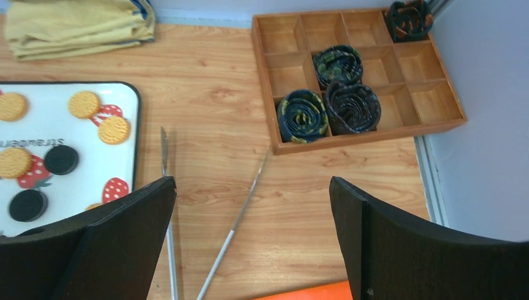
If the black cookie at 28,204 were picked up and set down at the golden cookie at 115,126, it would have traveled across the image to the right.
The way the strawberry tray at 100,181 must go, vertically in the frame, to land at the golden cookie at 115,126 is up.
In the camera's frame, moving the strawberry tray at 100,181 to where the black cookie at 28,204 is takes 8.9 cm left, 3.0 cm down and 2.7 cm back.
